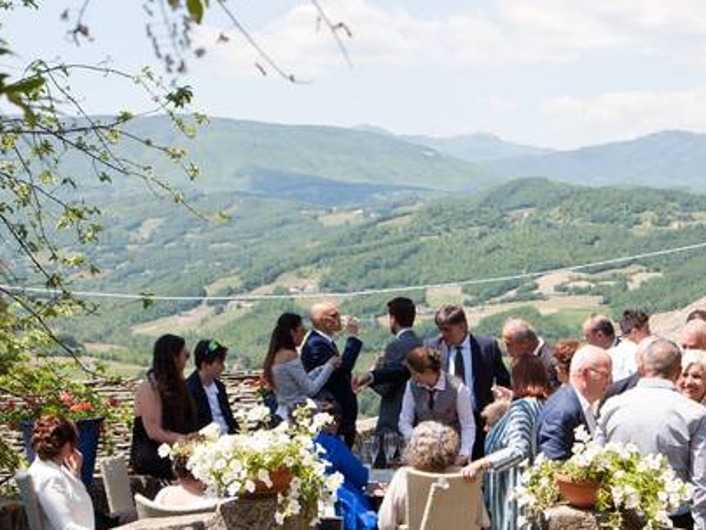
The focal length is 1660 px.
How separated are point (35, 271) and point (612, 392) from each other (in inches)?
145

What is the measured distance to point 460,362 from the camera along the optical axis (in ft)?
34.8

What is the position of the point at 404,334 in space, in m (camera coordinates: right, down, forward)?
(0.34, 0.46, 10.85)

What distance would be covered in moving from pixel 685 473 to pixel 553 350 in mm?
4481

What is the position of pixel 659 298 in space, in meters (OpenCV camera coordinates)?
(11.79, 1.28, 63.28)

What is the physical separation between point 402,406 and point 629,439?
9.57 ft

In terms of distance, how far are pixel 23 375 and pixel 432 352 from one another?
3.04 meters

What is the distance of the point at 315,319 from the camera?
35.9 ft

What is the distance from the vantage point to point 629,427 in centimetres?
777

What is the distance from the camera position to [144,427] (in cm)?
1017

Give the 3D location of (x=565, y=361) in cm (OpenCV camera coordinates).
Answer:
(151, 68, 1172)

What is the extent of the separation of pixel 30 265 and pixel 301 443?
172 inches

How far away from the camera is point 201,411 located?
10816mm

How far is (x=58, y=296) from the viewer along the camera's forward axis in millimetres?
11281

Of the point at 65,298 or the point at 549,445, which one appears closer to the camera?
the point at 549,445

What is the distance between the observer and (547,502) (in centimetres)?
728

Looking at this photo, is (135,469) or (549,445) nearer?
(549,445)

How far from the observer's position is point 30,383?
11.2m

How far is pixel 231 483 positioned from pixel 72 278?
4.94 metres

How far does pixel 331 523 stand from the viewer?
9304mm
